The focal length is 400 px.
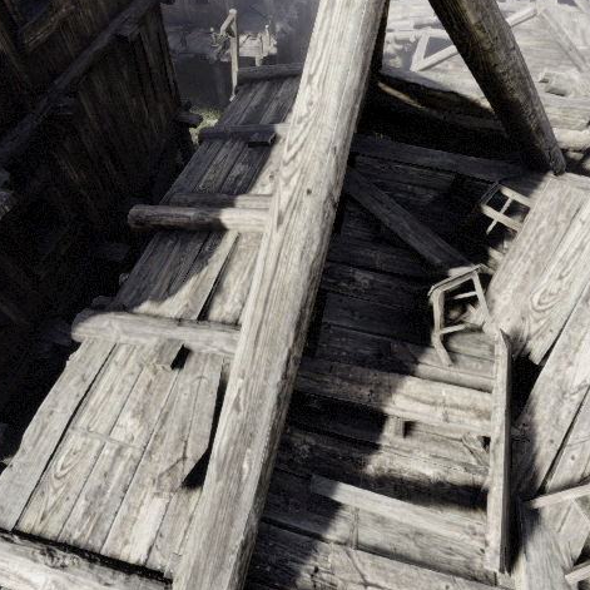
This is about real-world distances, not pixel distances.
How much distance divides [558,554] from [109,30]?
961cm

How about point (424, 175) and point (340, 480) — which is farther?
point (424, 175)

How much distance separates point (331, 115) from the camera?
2.66 meters

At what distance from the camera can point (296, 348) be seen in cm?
273

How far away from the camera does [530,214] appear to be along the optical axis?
4230mm

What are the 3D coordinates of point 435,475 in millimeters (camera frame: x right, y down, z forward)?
(1260, 1618, 3631)

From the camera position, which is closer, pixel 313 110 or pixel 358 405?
pixel 313 110

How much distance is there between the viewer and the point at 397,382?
150 inches

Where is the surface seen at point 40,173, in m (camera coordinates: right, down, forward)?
(-4.03, -1.93, 6.28)

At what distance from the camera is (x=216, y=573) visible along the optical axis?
263 cm

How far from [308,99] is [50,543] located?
4066 millimetres

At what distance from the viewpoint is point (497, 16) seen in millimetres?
3667

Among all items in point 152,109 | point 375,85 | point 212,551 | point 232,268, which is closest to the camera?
point 212,551

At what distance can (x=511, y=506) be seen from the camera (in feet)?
11.3

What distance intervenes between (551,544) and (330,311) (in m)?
2.67

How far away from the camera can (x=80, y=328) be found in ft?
15.1

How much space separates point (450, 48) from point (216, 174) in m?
17.4

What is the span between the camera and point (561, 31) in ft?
54.6

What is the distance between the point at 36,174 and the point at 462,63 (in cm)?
1932

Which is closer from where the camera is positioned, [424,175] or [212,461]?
[212,461]

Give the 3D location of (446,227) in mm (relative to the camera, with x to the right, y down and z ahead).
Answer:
(1895, -852, 5039)

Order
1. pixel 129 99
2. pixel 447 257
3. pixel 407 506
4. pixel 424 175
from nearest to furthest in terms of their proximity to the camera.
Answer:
pixel 407 506 < pixel 447 257 < pixel 424 175 < pixel 129 99

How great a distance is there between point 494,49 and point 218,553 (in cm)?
490
